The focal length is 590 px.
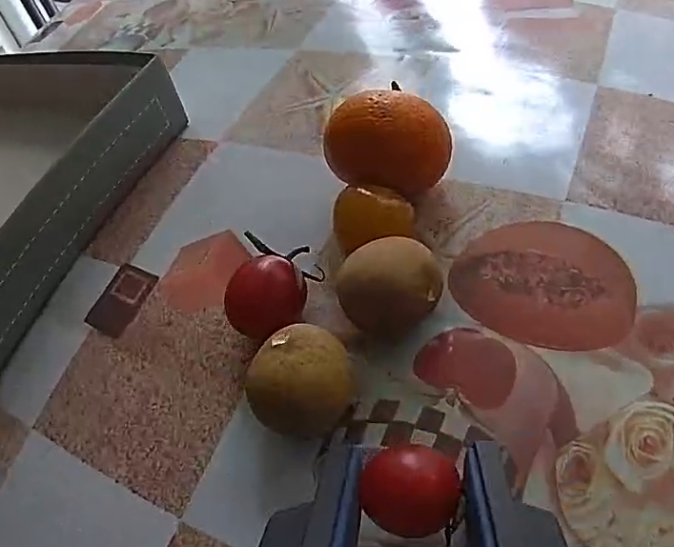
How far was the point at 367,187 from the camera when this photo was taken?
0.17 metres

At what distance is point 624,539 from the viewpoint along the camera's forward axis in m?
0.11

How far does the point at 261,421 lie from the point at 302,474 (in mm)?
17

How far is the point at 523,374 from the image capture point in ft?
0.46

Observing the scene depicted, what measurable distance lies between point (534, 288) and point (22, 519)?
0.17m

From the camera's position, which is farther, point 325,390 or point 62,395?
point 62,395

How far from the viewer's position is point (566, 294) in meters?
0.15

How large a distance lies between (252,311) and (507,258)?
7.3 cm

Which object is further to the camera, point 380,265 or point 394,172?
point 394,172

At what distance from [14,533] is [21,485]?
0.051ft

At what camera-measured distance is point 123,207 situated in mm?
216

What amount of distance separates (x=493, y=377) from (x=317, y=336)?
0.149 feet

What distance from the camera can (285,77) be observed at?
0.24 metres

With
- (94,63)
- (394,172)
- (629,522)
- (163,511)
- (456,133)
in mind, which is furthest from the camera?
(94,63)

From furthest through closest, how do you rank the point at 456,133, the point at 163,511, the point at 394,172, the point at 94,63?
the point at 94,63, the point at 456,133, the point at 394,172, the point at 163,511

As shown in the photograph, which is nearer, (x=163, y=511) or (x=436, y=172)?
(x=163, y=511)

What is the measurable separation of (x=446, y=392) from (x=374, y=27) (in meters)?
0.18

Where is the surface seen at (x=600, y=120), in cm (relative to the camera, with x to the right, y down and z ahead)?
(9.0, -5.5, 18.6)

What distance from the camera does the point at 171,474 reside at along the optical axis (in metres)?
0.15

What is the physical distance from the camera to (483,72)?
0.702ft

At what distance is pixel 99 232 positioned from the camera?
0.695 feet

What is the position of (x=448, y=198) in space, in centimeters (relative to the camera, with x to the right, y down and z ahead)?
(3.5, -2.4, 18.0)

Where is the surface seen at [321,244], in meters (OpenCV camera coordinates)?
(-0.005, -0.009, 0.182)
